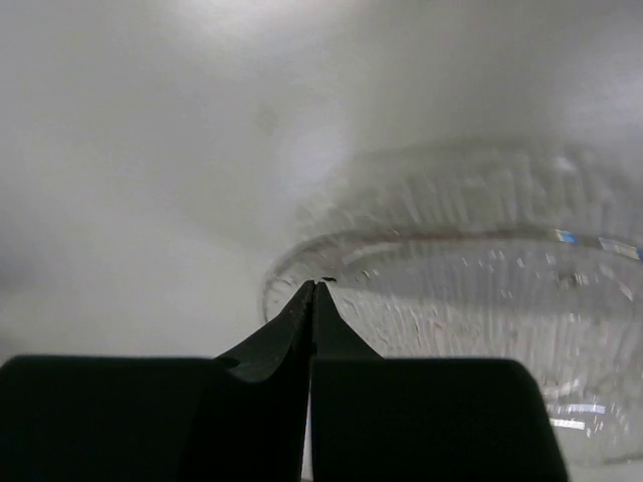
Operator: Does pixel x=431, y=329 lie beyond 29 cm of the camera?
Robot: nope
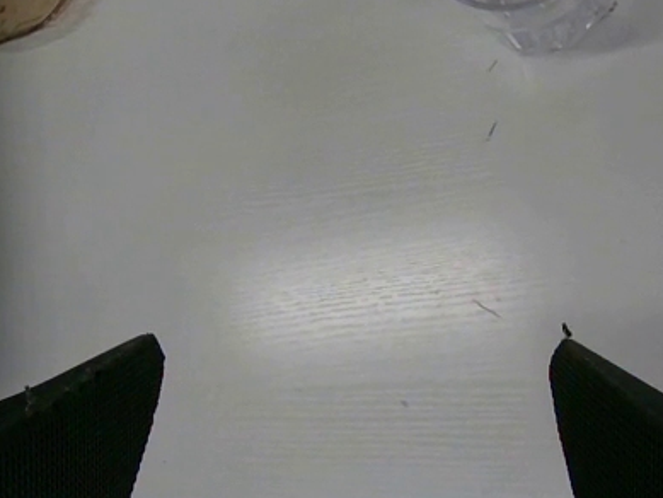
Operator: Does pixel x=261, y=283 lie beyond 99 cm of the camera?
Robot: nope
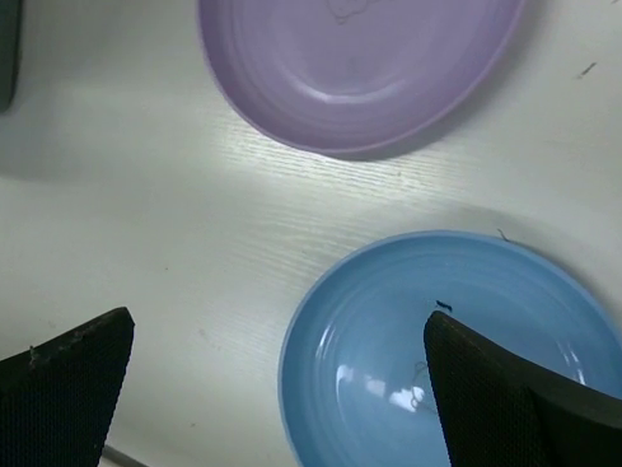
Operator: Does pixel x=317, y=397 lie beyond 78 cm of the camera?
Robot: nope
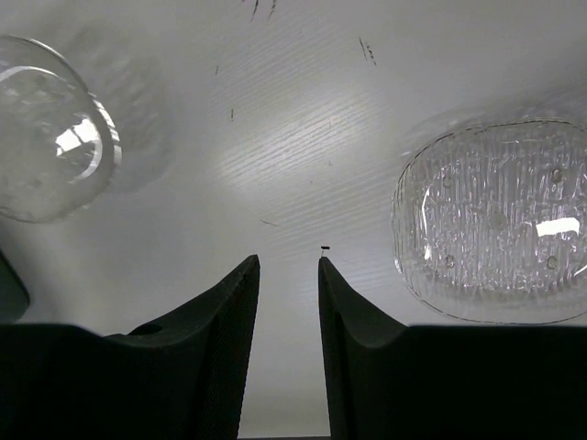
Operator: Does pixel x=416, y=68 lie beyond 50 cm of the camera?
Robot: nope
